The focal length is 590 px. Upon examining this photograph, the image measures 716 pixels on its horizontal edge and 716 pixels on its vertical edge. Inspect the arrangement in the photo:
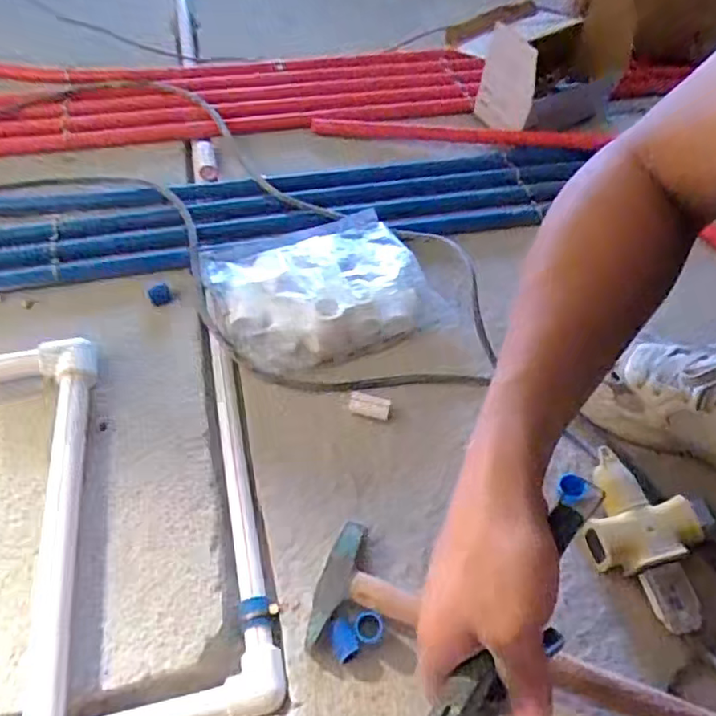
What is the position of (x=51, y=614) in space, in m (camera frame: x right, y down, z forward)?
(-0.235, 0.196, 0.451)

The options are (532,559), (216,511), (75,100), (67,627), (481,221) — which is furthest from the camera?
(75,100)

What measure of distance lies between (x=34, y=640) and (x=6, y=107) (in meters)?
0.670

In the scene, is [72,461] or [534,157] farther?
[534,157]

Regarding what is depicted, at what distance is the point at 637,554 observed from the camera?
1.531ft

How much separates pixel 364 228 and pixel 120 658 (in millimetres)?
484

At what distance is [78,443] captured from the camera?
538mm

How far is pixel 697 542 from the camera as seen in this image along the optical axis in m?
0.477

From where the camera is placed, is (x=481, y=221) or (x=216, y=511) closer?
(x=216, y=511)

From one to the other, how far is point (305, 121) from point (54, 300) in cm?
43.1

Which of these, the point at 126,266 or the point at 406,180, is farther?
the point at 406,180

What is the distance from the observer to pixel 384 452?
55.4 centimetres

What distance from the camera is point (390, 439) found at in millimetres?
558

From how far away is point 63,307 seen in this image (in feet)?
2.063

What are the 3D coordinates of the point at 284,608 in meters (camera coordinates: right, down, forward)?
(-0.058, 0.197, 0.464)

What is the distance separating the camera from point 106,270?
2.171 ft

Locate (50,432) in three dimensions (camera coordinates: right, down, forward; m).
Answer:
(-0.281, 0.068, 0.538)

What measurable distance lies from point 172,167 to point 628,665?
2.439ft

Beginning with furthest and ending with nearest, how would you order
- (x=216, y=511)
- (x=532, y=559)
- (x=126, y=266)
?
(x=126, y=266)
(x=216, y=511)
(x=532, y=559)

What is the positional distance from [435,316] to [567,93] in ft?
1.429

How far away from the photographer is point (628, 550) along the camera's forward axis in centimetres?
47.0

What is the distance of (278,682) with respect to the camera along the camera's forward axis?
17.00 inches

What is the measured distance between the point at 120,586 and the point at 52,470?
0.126 m
